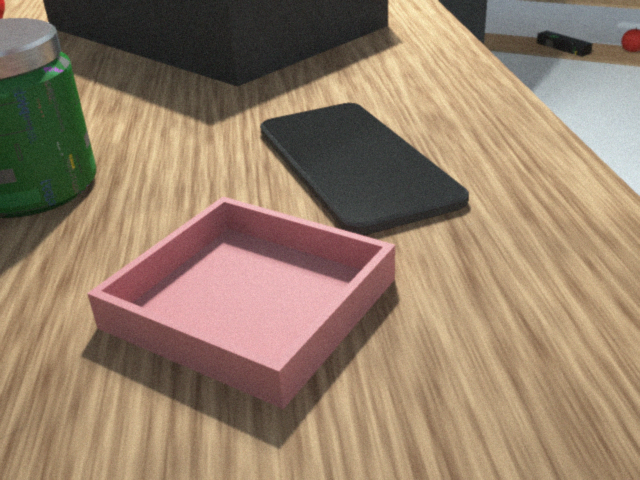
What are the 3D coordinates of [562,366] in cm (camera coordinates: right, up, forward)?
(9.9, -5.2, 29.0)

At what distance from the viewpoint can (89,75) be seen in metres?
0.622

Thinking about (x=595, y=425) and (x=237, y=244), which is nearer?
(x=595, y=425)

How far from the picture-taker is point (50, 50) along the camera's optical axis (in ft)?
1.284

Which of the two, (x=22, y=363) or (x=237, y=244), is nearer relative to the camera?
(x=22, y=363)

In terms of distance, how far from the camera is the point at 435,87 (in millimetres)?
556

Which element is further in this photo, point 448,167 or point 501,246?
point 448,167

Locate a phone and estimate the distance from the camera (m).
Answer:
(362,168), 0.429 m

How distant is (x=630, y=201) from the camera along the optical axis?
39.7 cm

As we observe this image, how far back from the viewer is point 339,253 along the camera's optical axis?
1.156 ft

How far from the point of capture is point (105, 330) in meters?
0.323

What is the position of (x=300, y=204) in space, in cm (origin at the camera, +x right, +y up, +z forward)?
(-1.1, 2.1, 41.3)

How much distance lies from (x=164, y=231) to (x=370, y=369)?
15.9cm

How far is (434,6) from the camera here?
75.1cm

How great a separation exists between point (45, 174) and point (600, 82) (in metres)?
2.145

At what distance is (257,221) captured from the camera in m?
0.373

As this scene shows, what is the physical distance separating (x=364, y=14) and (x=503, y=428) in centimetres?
49.3

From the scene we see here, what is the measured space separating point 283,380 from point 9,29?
27.2 cm
